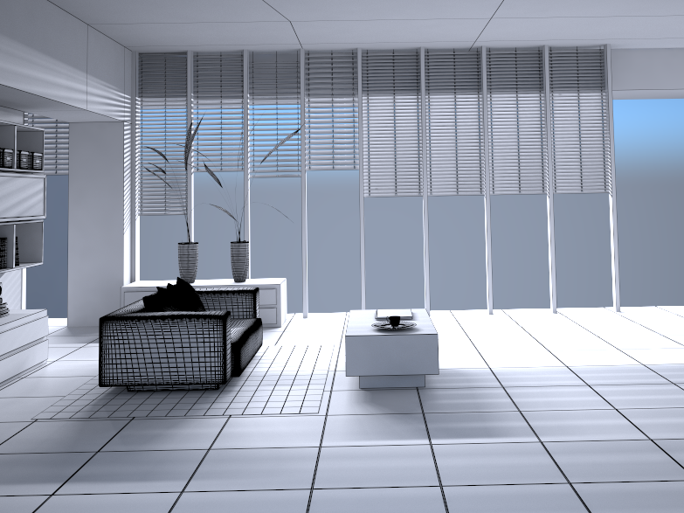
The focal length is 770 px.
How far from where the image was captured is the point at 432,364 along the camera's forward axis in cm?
550

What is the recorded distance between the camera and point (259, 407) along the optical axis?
521 centimetres

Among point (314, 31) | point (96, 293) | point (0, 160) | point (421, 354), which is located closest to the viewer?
point (421, 354)

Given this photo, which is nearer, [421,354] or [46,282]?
[421,354]

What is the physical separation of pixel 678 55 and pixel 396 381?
5.80m

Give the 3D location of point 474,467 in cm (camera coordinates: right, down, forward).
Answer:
(66, 104, 399)

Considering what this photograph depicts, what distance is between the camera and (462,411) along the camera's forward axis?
4.99 metres

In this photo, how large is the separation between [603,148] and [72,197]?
6.01 meters

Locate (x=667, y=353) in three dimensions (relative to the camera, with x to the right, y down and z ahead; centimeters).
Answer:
(272, 81, 649)

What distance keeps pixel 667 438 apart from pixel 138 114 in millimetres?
6652

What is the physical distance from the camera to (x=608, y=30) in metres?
7.74

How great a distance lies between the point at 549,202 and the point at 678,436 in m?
4.61

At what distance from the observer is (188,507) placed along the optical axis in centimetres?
364

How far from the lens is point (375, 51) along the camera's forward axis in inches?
347

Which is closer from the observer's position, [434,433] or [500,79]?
[434,433]

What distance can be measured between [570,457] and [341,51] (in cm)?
593

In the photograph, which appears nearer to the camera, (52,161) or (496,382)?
(496,382)

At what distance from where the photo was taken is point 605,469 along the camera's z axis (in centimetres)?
390

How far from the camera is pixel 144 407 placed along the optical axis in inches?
209

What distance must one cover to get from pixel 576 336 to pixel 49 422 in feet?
15.2

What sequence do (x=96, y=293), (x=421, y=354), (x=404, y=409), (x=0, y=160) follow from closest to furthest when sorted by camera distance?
(x=404, y=409) < (x=421, y=354) < (x=0, y=160) < (x=96, y=293)

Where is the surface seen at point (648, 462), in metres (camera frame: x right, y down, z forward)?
(1.54, 1.02, 3.98)

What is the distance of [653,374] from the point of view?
5.79 meters
